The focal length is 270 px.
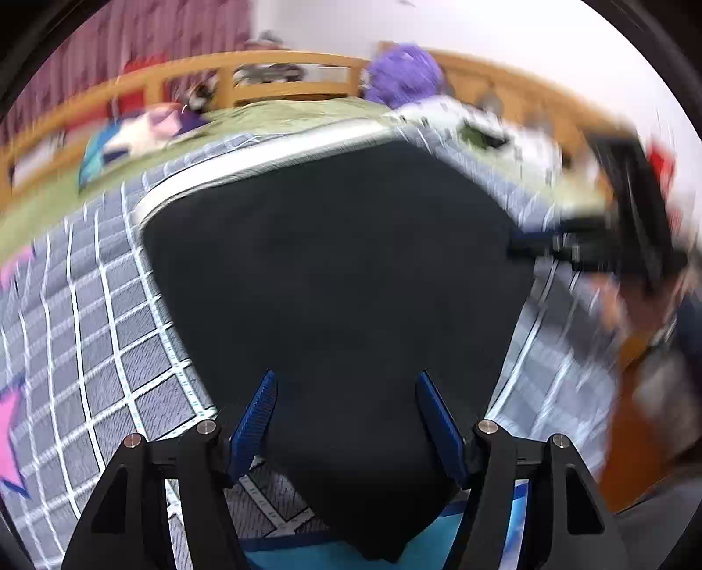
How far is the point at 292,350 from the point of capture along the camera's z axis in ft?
0.445

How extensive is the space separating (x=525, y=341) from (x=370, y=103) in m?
1.260

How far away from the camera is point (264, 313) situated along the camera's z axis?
14.7 centimetres

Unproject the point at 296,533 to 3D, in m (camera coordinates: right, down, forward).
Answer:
(-0.023, 0.107, 0.090)

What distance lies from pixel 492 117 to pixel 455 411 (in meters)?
1.276

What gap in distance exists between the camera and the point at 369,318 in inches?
6.01

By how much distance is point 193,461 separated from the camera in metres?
0.055

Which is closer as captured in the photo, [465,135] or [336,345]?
[336,345]

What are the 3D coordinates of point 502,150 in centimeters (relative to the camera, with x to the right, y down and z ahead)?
(47.1, -46.4, 61.8)

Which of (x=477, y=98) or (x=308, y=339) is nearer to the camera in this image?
(x=308, y=339)

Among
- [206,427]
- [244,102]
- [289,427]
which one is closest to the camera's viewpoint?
[206,427]

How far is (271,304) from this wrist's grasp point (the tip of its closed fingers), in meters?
0.059

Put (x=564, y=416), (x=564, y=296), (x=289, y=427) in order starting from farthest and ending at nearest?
(x=564, y=296)
(x=564, y=416)
(x=289, y=427)

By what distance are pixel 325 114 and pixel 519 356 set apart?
0.911 m

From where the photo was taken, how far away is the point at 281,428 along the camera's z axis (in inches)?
4.23

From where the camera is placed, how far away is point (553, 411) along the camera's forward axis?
139 mm

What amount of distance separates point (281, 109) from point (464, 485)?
1.013 metres

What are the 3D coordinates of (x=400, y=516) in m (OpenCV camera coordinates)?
(0.024, 0.093, 0.089)

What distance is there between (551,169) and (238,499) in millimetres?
997

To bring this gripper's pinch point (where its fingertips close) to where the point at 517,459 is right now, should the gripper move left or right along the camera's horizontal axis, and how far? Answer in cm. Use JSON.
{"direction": "right", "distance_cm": 5.2}

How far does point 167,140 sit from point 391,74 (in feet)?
3.251

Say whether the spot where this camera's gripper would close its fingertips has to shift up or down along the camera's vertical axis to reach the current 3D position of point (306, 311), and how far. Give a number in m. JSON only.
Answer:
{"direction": "up", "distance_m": 0.031}

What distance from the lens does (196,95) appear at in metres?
1.113

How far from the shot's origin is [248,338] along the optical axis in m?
0.139

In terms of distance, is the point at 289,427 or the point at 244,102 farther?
the point at 244,102

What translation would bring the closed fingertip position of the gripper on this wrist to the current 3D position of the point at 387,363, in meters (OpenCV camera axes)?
(0.021, -0.004, 0.005)

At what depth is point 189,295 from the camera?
0.152m
